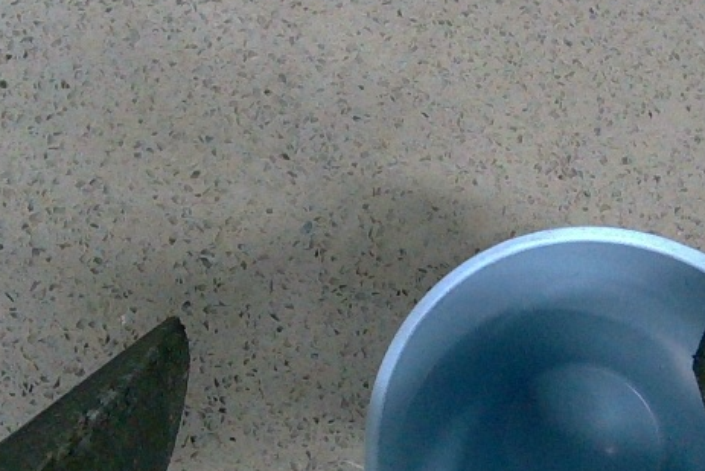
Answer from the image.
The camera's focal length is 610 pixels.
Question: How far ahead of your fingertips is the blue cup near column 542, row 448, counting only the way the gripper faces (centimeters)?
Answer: Around 3.7 cm to go.

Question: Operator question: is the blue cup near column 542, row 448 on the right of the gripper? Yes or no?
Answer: Yes

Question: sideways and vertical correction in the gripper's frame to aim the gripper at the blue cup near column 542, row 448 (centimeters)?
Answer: It's 3.5 cm right and 7.0 cm down in the gripper's frame.

